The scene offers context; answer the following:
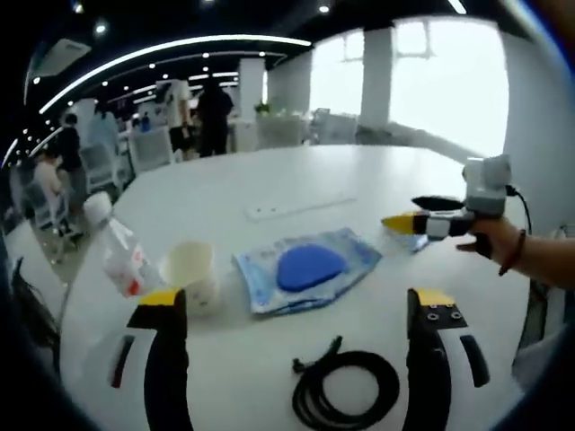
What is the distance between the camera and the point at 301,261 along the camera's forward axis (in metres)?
0.280

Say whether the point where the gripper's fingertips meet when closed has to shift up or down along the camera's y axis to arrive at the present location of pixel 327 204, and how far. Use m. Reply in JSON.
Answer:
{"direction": "up", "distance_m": 0.066}

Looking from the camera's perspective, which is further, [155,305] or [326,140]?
[326,140]

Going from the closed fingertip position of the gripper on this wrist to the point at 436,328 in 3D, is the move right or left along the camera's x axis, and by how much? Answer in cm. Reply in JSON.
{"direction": "right", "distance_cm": 6.6}

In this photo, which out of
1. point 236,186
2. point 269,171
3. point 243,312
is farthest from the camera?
point 269,171

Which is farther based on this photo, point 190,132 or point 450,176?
point 190,132

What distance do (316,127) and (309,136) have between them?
321mm

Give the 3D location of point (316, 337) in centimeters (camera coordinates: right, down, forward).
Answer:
(2.6, 14.9, 18.8)

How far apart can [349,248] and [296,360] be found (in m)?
0.201

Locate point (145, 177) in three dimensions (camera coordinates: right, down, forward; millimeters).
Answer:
(-652, -145, 632)

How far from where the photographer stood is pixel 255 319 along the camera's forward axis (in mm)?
207

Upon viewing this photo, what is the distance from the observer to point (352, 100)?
2877mm

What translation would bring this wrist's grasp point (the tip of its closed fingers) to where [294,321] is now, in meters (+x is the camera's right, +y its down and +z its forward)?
(0.002, 0.086, 0.084)

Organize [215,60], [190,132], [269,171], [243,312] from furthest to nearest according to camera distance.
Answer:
[215,60], [190,132], [269,171], [243,312]

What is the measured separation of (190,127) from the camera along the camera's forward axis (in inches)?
78.94

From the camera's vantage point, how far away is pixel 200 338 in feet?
0.565

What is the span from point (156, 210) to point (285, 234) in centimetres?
35.9

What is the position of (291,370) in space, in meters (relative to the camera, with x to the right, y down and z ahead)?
(-0.004, 0.171, 0.151)

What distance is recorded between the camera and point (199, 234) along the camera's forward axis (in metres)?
0.344

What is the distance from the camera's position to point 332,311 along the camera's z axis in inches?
8.67

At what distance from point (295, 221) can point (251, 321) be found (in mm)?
230

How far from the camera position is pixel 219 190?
0.517m

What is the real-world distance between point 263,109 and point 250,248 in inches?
131.28

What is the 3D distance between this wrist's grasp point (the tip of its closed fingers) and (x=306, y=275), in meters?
0.142

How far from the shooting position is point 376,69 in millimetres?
2148

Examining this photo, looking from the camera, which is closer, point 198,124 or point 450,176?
point 450,176

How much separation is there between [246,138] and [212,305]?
2.798 meters
